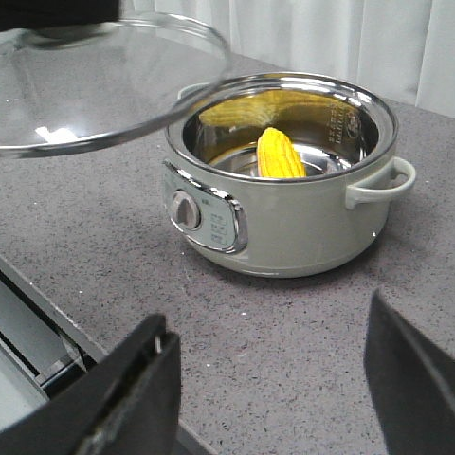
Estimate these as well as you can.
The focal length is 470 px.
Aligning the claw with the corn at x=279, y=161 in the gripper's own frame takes 14 mm to the right and 48 mm down.
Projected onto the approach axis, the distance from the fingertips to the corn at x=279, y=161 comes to 386 mm.
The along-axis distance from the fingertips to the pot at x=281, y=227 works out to 289 mm.
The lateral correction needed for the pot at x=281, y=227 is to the right.
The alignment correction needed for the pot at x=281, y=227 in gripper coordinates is 13 mm to the right and 85 mm down.
